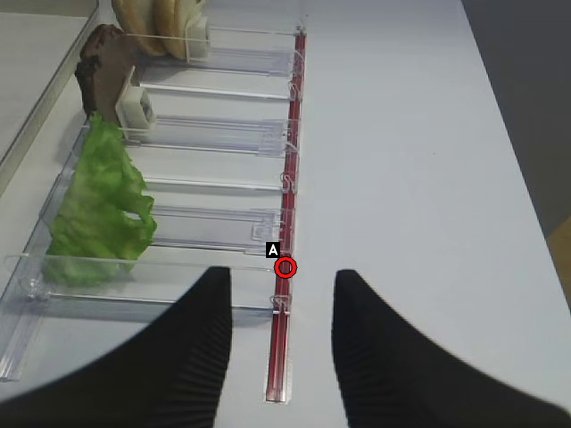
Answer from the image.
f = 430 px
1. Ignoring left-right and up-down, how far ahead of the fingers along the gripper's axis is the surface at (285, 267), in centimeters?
17.2 cm
